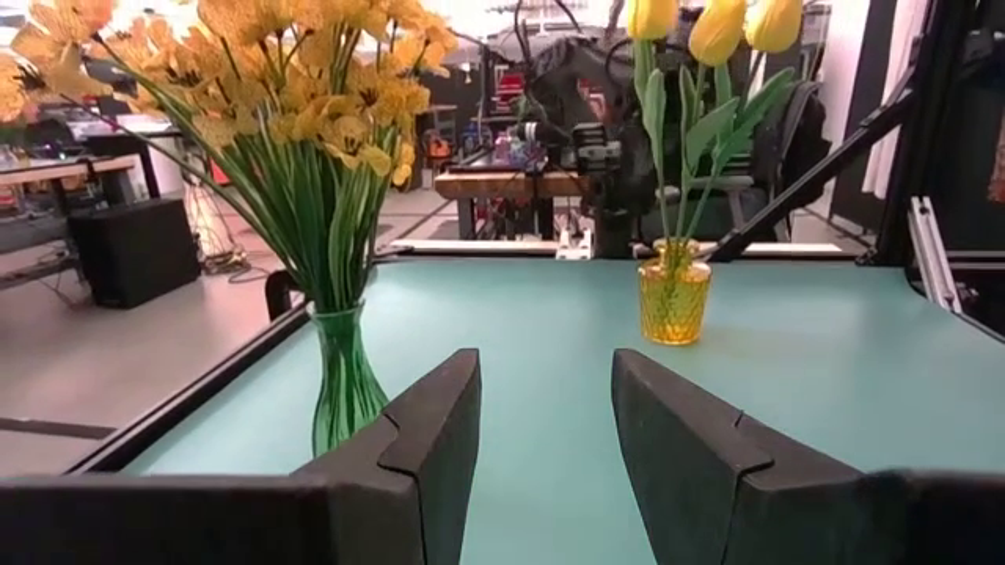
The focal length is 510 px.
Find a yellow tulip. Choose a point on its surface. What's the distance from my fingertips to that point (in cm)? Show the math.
Where the fingertips would meet: pixel (553, 376), depth ≈ 11.0 cm
Yellow tulip: pixel (770, 32), depth ≈ 36.1 cm
Ahead = object depth - fingertip depth = 36.1 - 11.0 = 25.1 cm
Right of the fingertips ≈ 18.0 cm
Down from the fingertips ≈ -20.2 cm
Straight-line distance = √(ahead² + right² + down²) = √(25.1² + 18.0² + (-20.2)²) = 36.9 cm
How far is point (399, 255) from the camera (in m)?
0.848
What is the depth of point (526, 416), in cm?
42.0
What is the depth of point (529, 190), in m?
1.767
